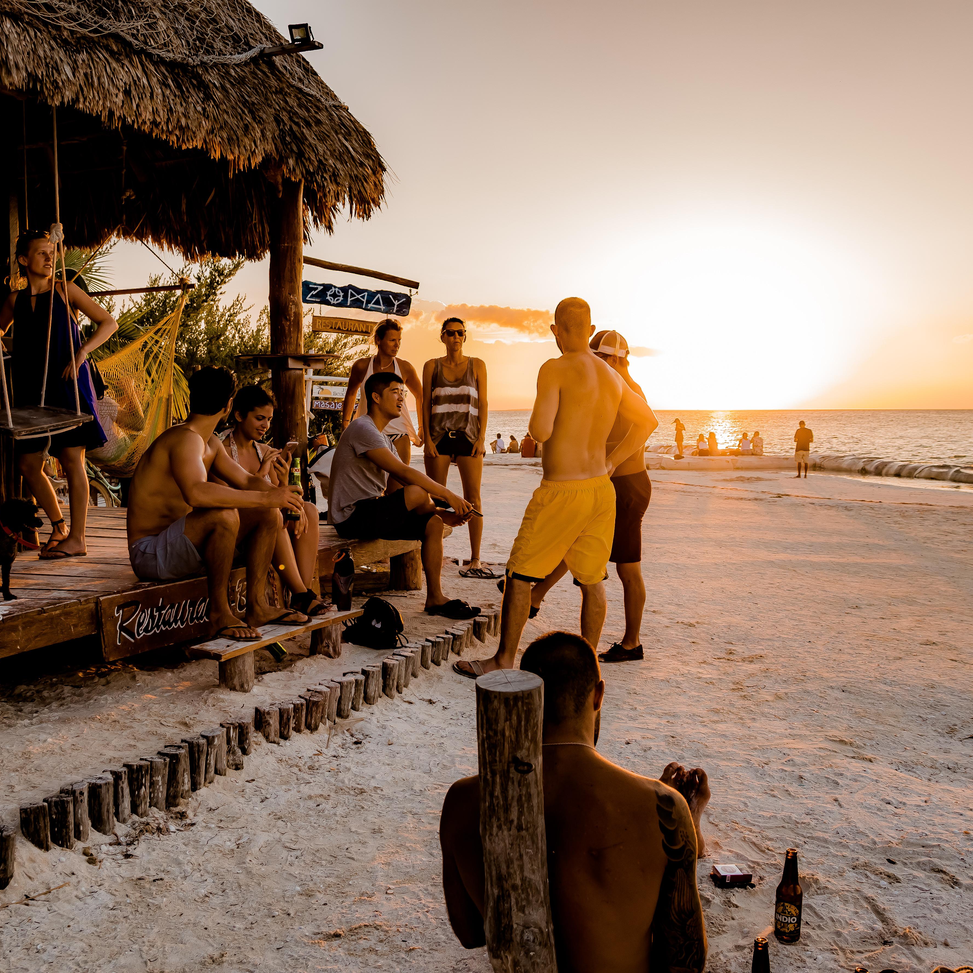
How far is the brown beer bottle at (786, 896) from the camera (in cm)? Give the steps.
Edge pixels: (793, 848), (785, 943)
Real span ≈ 30.4 cm
Span in the image = √((793 - 785)² + (943 - 848)²) = 95 px
Focal length ≈ 870 px
Distance = focal length × real span / span in the image = 870 × 30.4 / 95 = 278.4 cm
